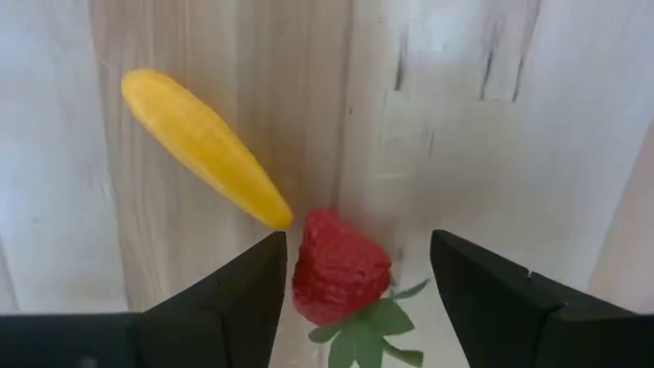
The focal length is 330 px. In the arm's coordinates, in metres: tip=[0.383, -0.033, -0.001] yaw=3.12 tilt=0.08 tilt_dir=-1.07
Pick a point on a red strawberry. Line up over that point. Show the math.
Red strawberry: pixel (341, 277)
Spot straight below the gripper: (359, 242)
Gap right in the picture ≈ -0.005 m
Gap up in the picture ≈ -0.004 m
Picture right, in the arm's axes = (cos(yaw), sin(yaw)) = (cos(3.12), sin(3.12)) = (-1.000, 0.022)
Picture up, in the arm's axes = (-sin(yaw), cos(yaw)) = (-0.022, -1.000)
Move = gap right × picture right + gap up × picture up = -0.005 × (-1.000, 0.022) + (-0.004) × (-0.022, -1.000) = (0.005, 0.004) m
Target = tip + move = (0.383, -0.033) + (0.005, 0.004) = (0.388, -0.029) m
Length of the move = √(0.005² + 0.004²) = 0.006 m
Lined up before the move (within 0.02 m)? 0.006 < 0.02, so yes
